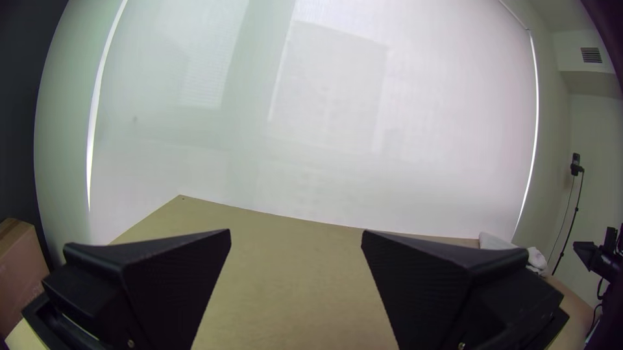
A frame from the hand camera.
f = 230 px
Tell me how far into the scene pixel (239, 104) sits, measured from the camera. I need it in centimeters. Roughly is fine. Return JSON.
Answer:
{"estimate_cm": 53}
In terms of depth, which comes first from the camera: pixel (221, 322) or pixel (391, 224)? Return JSON.
Answer:
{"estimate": "pixel (221, 322)"}
Judging from the image, how far is pixel (254, 291) from pixel (391, 224)? I need it in centimeters. Roughly is fine. Return JSON.
Answer:
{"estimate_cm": 48}
